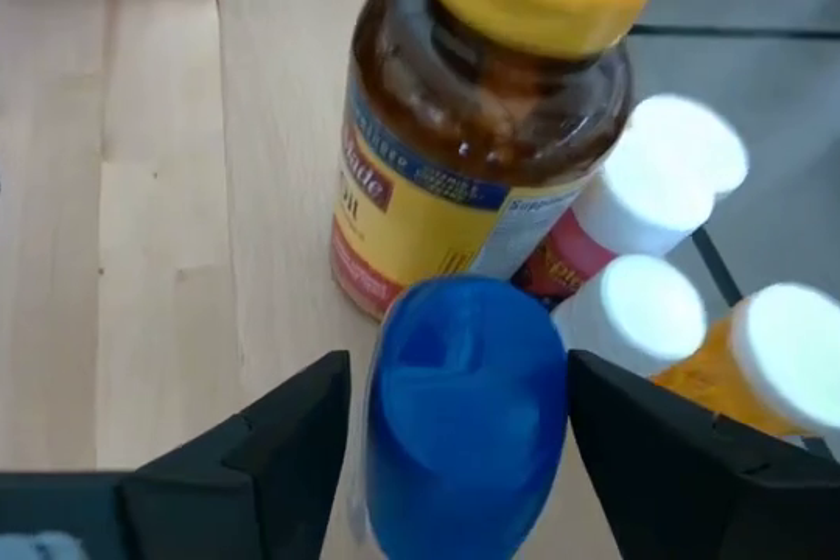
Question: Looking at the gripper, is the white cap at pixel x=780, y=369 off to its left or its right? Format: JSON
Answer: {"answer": "right"}

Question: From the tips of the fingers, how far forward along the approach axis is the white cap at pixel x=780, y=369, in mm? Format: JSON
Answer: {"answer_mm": 31}

